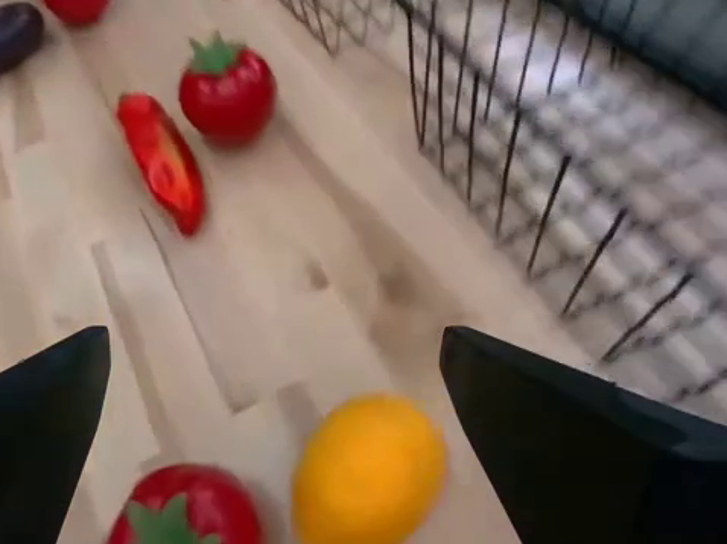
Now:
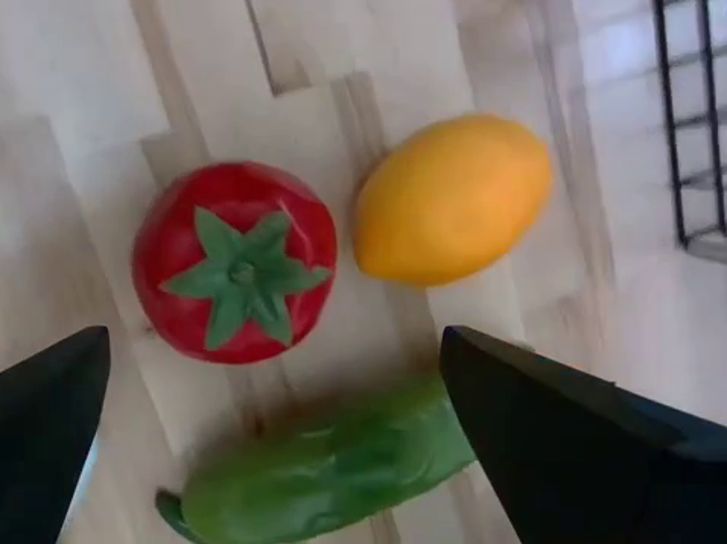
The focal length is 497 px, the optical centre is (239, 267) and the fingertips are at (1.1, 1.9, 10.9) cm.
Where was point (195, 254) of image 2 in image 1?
[131, 534]
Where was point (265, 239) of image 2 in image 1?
[175, 517]
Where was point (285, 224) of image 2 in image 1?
[184, 504]
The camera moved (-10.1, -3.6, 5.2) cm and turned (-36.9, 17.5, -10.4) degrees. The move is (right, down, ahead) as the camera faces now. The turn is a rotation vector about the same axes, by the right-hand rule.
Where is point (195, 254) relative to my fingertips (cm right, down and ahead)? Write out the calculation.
In image 1: (131, 534)
Lens distortion: small
Corrected for the turn = (131, 534) rotated by (36.9, -17.5, 10.4) degrees = (-47, 163)
Parallax in x = -47 - 195 = -242 px
Pixels from centre = -47 - 239 = -286 px
Depth = (focal length × move right - pixels from centre × move ahead) / parallax = (497 × (-10.1) - (-286) × 5.2) / (-242) = (-5019.7 - (-1487.2)) / (-242) = -3532.5 / (-242) = 14.6 cm
Right of the camera = (x - centre x) × depth / focal length = (195 - 239) × 14.6 / 497 = -1.3 cm
Down from the camera = (y - centre y) × depth / focal length = (254 - 267) × 14.6 / 497 = -0.4 cm
Offset = (right, down, depth) - fingertips = (-1.3, -0.4, 14.6) - (1.1, 1.9, 10.9) = (-2.4, -2.3, 3.7) cm
Between the fingers? no
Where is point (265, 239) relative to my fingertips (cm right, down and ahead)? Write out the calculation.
In image 1: (175, 517)
Lens distortion: small
Corrected for the turn = (175, 517) rotated by (36.9, -17.5, 10.4) degrees = (2, 153)
Parallax in x = 2 - 265 = -263 px
Pixels from centre = 2 - 239 = -237 px
Depth = (focal length × move right - pixels from centre × move ahead) / parallax = (497 × (-10.1) - (-237) × 5.2) / (-263) = (-5019.7 - (-1232.4)) / (-263) = -3787.3 / (-263) = 14.4 cm
Right of the camera = (x - centre x) × depth / focal length = (265 - 239) × 14.4 / 497 = 0.8 cm
Down from the camera = (y - centre y) × depth / focal length = (239 - 267) × 14.4 / 497 = -0.8 cm
Offset = (right, down, depth) - fingertips = (0.8, -0.8, 14.4) - (1.1, 1.9, 10.9) = (-0.3, -2.7, 3.5) cm
Between the fingers? no
